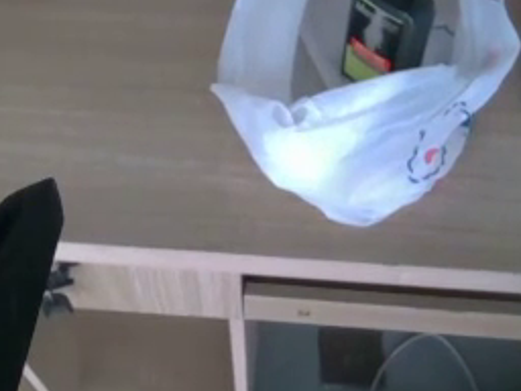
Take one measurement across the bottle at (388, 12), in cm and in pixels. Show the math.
Actual size ≈ 6.4 cm
Opposite edges: (350, 6), (432, 19)
Size in the image = sqrt((432 - 350)^2 + (19 - 6)^2) = 83 px
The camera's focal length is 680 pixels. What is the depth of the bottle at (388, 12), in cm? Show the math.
Distance = focal length * actual size / size in the image = 680 * 6.4 / 83 = 52.4 cm
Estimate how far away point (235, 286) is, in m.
0.56
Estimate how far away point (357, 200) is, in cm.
47.2
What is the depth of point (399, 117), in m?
0.44
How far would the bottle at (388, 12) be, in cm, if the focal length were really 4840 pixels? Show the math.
Distance = focal length * actual size / size in the image = 4840 * 6.4 / 83 = 373.2 cm
